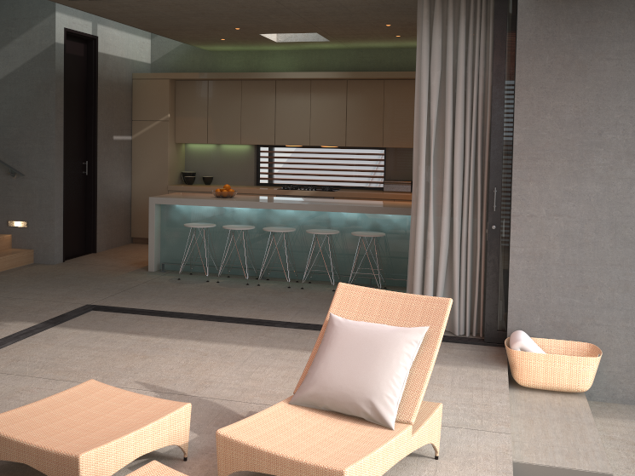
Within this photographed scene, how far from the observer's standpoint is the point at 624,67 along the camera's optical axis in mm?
5606

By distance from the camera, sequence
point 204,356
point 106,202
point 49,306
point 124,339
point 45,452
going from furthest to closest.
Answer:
1. point 106,202
2. point 49,306
3. point 124,339
4. point 204,356
5. point 45,452

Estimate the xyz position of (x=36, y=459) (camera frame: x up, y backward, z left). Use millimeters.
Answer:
(-980, -3382, 1248)

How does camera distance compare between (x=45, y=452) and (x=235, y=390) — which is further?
(x=235, y=390)

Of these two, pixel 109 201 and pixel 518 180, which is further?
pixel 109 201

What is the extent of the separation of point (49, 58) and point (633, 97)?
672 centimetres

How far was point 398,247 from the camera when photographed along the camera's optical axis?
8.51m

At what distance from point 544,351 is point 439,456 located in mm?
2198

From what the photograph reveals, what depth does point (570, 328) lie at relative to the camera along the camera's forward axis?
5934 mm

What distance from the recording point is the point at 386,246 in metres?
8.54

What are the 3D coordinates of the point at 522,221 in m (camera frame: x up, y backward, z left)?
(0.13, -5.92, -1.58)

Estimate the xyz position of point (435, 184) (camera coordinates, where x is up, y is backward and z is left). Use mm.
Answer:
(464, -6508, -1008)

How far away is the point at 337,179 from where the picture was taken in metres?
11.3

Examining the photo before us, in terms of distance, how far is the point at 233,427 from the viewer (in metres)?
3.63

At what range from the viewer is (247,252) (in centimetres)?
852

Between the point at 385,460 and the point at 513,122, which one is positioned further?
the point at 513,122

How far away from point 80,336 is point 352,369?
3.12 meters

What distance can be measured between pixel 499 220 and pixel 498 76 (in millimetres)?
1156

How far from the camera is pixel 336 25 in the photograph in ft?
28.2

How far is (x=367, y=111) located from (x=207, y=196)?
8.91 feet

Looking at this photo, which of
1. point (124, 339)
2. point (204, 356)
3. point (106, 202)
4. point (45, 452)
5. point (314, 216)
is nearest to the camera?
point (45, 452)

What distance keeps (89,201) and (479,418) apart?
7065 millimetres

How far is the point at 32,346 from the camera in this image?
5.87 metres
